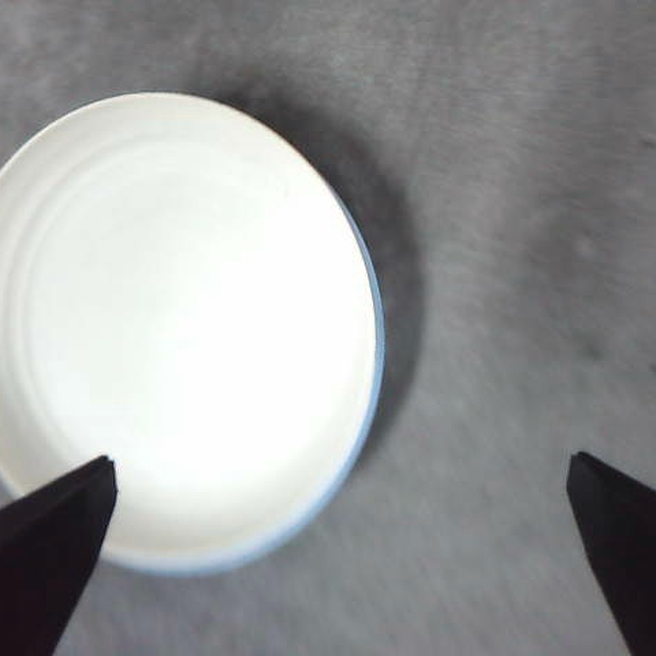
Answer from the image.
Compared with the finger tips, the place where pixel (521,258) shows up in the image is higher.
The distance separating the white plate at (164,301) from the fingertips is 184mm.
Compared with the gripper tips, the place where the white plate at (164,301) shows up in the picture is higher.
